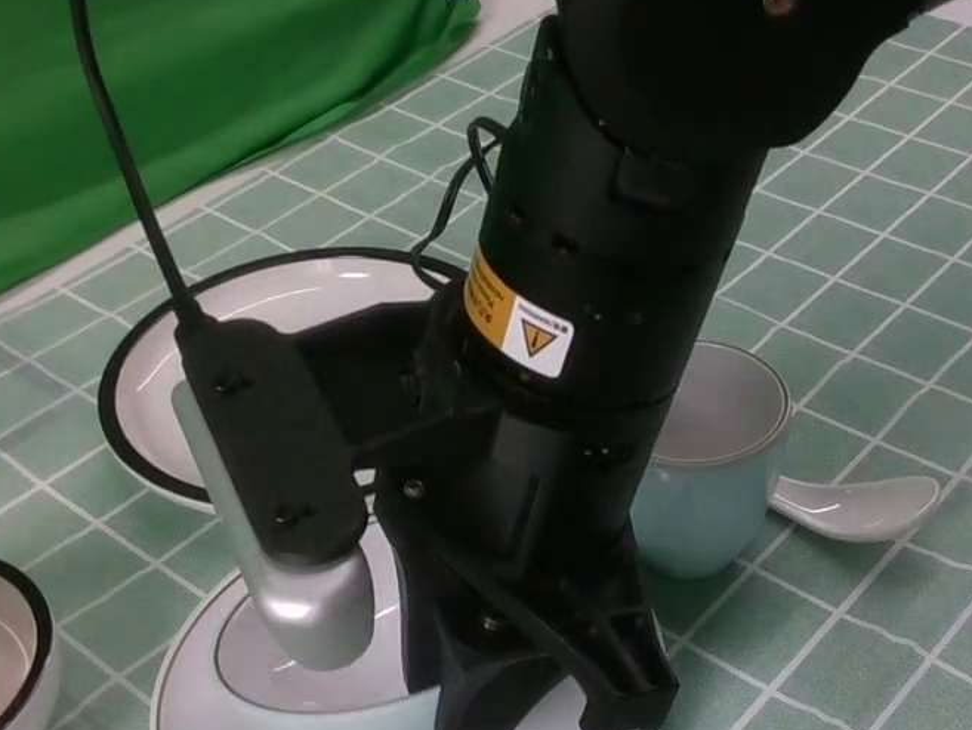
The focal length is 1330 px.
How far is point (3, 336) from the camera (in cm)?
66.1
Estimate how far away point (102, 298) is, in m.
0.683
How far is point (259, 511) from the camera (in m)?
0.293
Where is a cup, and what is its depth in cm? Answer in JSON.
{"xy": [710, 479], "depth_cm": 47.5}
